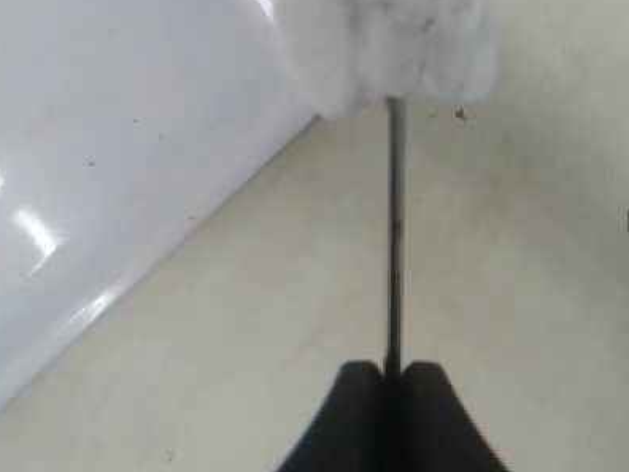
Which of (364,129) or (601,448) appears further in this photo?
(601,448)

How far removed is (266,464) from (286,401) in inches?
0.76

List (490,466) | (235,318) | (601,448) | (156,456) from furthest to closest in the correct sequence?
(601,448) → (235,318) → (156,456) → (490,466)

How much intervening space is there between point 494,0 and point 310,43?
0.836ft

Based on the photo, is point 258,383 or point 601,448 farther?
point 601,448

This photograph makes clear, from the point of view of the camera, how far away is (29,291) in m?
0.213

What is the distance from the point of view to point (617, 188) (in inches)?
13.62

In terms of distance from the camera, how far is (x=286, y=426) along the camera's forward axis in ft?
0.792

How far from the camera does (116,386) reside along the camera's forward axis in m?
0.220

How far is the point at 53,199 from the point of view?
22.2 centimetres

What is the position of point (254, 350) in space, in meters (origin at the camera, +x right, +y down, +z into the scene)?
(-0.018, 0.035, 0.242)

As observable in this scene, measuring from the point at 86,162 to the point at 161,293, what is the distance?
42 mm

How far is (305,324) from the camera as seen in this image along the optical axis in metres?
0.253

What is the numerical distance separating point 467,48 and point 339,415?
1.99 inches

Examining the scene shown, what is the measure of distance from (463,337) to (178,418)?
0.108m

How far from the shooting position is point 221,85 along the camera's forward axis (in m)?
0.255

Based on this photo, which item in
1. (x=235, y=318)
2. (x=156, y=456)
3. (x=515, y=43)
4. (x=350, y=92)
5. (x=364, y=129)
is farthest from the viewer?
(x=515, y=43)

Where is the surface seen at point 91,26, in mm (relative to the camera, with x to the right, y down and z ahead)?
(-66, -62, 239)

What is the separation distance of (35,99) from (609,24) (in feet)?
0.900

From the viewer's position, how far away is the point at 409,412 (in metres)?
0.098

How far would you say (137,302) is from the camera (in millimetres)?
228

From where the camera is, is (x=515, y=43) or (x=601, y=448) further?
(x=515, y=43)

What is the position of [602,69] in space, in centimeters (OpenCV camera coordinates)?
(13.7, -8.0, 36.2)
